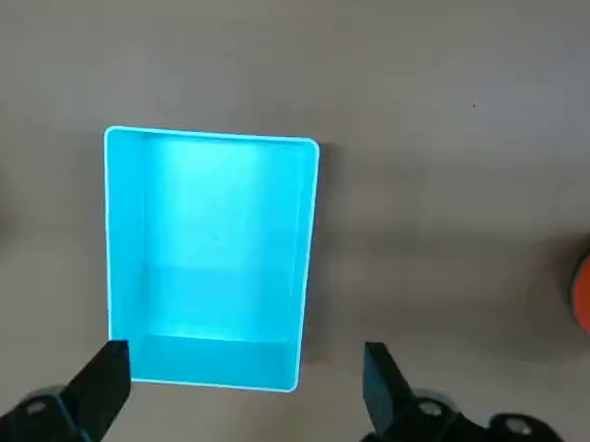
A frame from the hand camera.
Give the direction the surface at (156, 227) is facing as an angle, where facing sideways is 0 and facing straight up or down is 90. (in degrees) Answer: 89°
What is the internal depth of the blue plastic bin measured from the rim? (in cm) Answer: 10 centimeters
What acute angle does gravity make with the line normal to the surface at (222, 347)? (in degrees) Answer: 84°
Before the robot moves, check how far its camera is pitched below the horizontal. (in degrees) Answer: 77°
